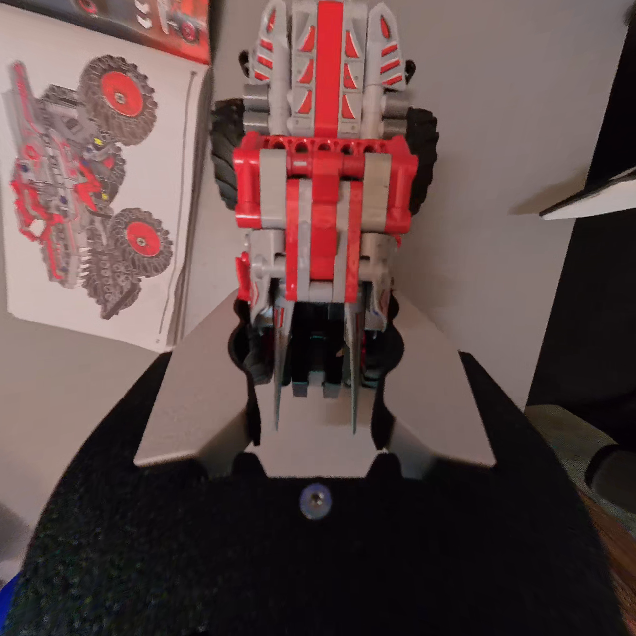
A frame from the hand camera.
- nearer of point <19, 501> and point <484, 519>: Point <484, 519>.
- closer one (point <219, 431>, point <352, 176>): Point <219, 431>.
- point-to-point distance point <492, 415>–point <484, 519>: 3.0 cm.
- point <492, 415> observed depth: 7.1 cm.
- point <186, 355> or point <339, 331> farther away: Point <339, 331>.
